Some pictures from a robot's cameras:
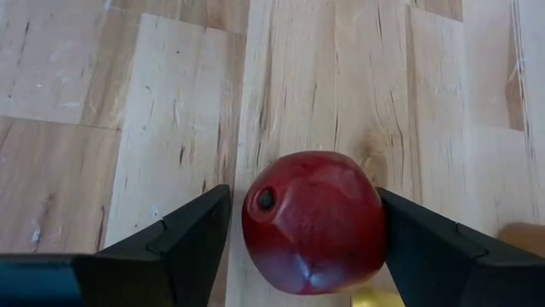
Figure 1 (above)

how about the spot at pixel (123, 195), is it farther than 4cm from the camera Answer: yes
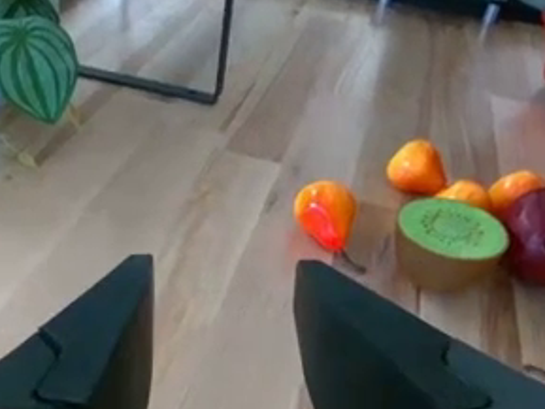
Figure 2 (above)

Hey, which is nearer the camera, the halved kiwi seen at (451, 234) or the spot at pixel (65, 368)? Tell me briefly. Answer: The spot at pixel (65, 368), it seems.
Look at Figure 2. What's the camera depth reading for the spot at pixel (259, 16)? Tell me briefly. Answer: 62cm or so.
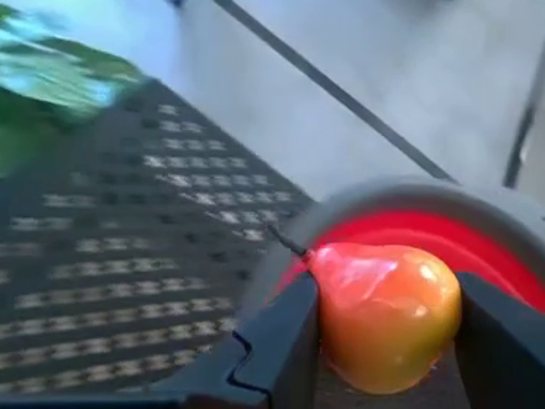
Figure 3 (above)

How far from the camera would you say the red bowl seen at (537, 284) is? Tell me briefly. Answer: Close to 22cm.
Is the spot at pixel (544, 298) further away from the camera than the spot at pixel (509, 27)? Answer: no
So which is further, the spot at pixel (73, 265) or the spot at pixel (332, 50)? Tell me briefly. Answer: The more distant is the spot at pixel (332, 50).
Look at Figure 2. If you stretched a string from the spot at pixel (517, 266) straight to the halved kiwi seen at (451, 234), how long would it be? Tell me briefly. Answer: Around 4cm.
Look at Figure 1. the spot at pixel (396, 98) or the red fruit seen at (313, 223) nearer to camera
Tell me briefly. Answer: The red fruit seen at (313, 223), it seems.
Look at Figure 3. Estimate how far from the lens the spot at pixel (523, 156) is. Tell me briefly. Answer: Depth: 224cm.
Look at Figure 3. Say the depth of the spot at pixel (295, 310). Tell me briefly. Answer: I'd say 8cm.
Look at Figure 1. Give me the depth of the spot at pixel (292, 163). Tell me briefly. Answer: It's roughly 9cm from the lens.
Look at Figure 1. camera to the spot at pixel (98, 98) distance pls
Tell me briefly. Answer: About 10cm from the camera.
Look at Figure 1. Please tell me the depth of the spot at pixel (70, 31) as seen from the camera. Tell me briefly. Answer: 10cm or so.
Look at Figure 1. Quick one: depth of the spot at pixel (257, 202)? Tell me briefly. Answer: Looks like 9cm.
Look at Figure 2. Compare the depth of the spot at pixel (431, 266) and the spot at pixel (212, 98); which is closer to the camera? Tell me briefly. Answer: The spot at pixel (431, 266).
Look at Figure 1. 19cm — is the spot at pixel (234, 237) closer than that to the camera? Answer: yes
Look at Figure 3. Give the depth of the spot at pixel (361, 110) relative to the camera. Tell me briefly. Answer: 192cm from the camera.
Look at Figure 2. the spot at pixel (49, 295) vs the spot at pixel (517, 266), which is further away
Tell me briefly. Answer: That's the spot at pixel (517, 266).
